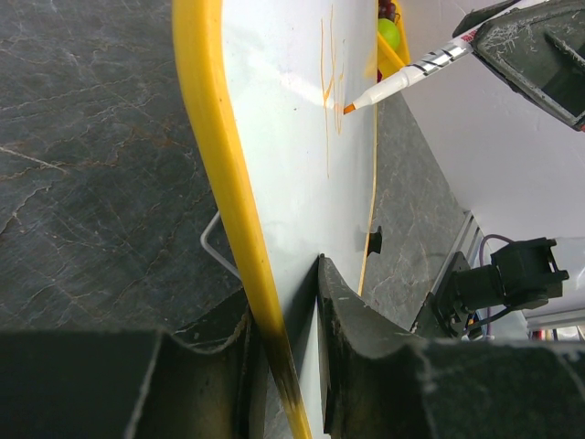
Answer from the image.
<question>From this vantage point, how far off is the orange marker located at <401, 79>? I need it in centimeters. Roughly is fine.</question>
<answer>about 18 cm</answer>
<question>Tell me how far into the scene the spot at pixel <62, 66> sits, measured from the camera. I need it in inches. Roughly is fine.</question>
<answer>about 9 in</answer>
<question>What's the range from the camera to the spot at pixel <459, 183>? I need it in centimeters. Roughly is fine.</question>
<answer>about 79 cm</answer>
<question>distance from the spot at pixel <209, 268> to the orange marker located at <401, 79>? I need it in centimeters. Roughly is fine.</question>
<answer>about 18 cm</answer>
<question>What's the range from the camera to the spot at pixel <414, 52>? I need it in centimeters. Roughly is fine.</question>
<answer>about 74 cm</answer>
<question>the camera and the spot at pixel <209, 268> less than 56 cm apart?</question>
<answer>yes</answer>
